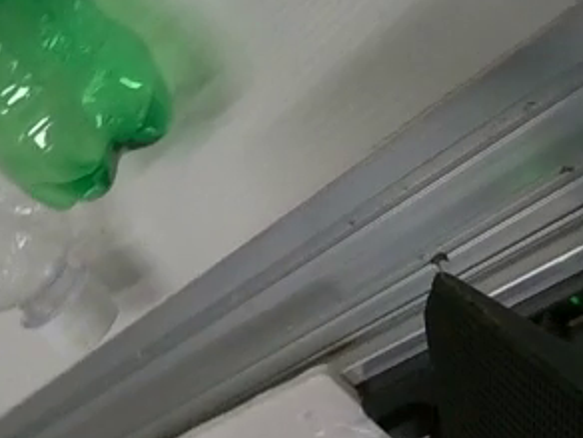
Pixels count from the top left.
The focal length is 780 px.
Question: Does the spot at [570, 301] lie farther from the camera than the spot at [558, 21]? Answer in JSON.
Answer: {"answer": true}

Question: Camera distance of the spot at [156, 17]? In cm, please. Answer in JSON.
Answer: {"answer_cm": 25.9}

Question: What's the range from the camera to the spot at [0, 263]? In cm, please. Answer in JSON.
Answer: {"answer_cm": 28.5}

Question: How far is the spot at [252, 103] to the spot at [156, 17]? In cm, please. Answer in JSON.
Answer: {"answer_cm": 4.4}

Question: please estimate depth for the spot at [558, 131]
In cm, please. Answer in JSON.
Answer: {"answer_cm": 28.2}

Question: Let me know the depth of the spot at [252, 103]. In cm, please. Answer in JSON.
Answer: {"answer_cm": 27.3}

Question: Estimate depth: the spot at [54, 247]. In cm, please. Answer in JSON.
Answer: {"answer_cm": 28.9}

